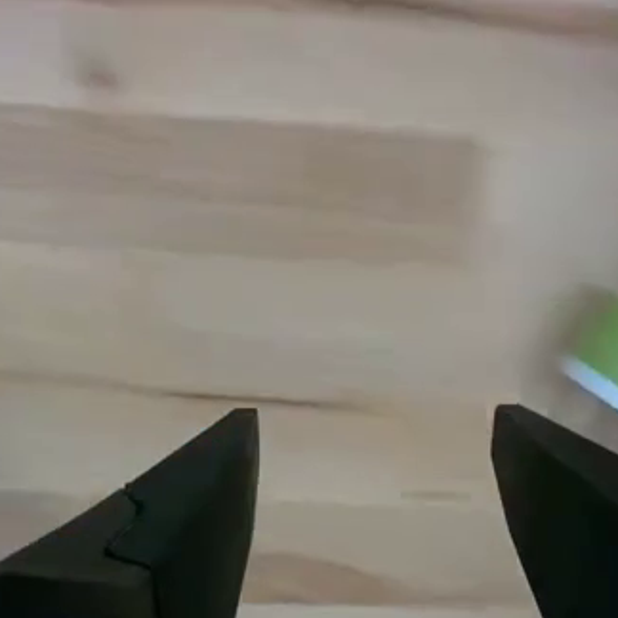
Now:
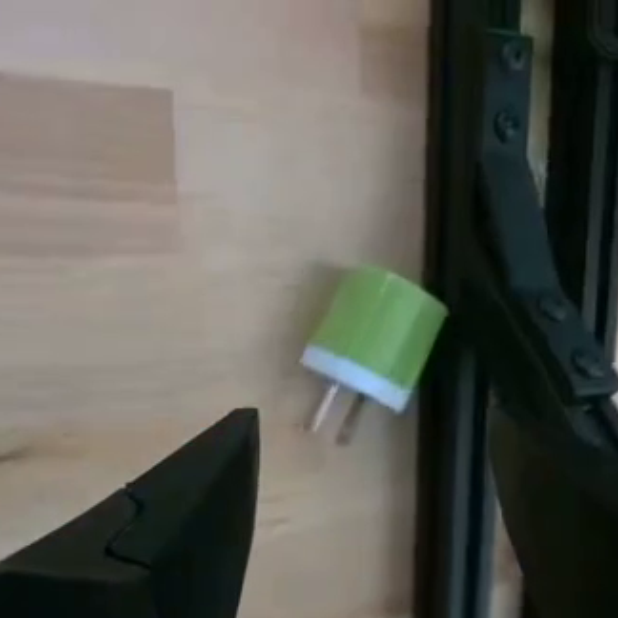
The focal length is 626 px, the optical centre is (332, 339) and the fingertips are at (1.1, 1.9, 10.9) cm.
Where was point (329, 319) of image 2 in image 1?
[589, 340]
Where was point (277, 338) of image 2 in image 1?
[546, 347]
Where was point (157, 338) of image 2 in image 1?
[448, 334]
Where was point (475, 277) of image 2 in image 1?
out of view
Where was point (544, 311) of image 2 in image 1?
out of view
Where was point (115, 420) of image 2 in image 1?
[408, 392]
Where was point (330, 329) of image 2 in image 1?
[591, 349]
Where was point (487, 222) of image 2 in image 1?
out of view
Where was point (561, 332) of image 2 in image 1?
out of view
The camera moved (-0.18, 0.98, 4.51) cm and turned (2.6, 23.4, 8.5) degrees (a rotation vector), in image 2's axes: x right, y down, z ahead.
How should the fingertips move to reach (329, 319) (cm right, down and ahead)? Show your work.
In image 1: (589, 340)
Lens distortion: small
Corrected for the turn = (589, 340) rotated by (-2.6, -23.4, -8.5) degrees = (321, 351)
Disparity in y = 351 - 319 = 32 px
Pixels from centre = 351 - 339 = 12 px
Depth = (focal length * move down - pixels from centre * move ahead) / disparity = (626 * 0.98 - 12 * 4.51) / 32 = (613.48 - 54.12) / 32 = 559.36 / 32 = 17.5 cm
Right of the camera = (x - centre x) * depth / focal length = (329 - 332) * 17.5 / 626 = -0.1 cm
Down from the camera = (y - centre y) * depth / focal length = (319 - 339) * 17.5 / 626 = -0.6 cm
From the fingertips = (right, down, depth) - fingertips = (-0.1, -0.6, 17.5) - (1.1, 1.9, 10.9) = (-1.2, -2.5, 6.6) cm
If I closed now, would that point be between the fingertips? no
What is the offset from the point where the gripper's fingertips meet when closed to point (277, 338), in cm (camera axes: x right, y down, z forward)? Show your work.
In image 1: (546, 347)
Lens distortion: small
Corrected for the turn = (546, 347) rotated by (-2.6, -23.4, -8.5) degrees = (284, 363)
Disparity in y = 363 - 338 = 25 px
Pixels from centre = 363 - 339 = 24 px
Depth = (focal length * move down - pixels from centre * move ahead) / disparity = (626 * 0.98 - 24 * 4.51) / 25 = (613.48 - 108.24) / 25 = 505.24 / 25 = 20.2 cm
Right of the camera = (x - centre x) * depth / focal length = (277 - 332) * 20.2 / 626 = -1.8 cm
Down from the camera = (y - centre y) * depth / focal length = (338 - 339) * 20.2 / 626 = 0.0 cm
From the fingertips = (right, down, depth) - fingertips = (-1.8, 0.0, 20.2) - (1.1, 1.9, 10.9) = (-2.9, -1.9, 9.3) cm
If I closed now, would that point be between the fingertips? no
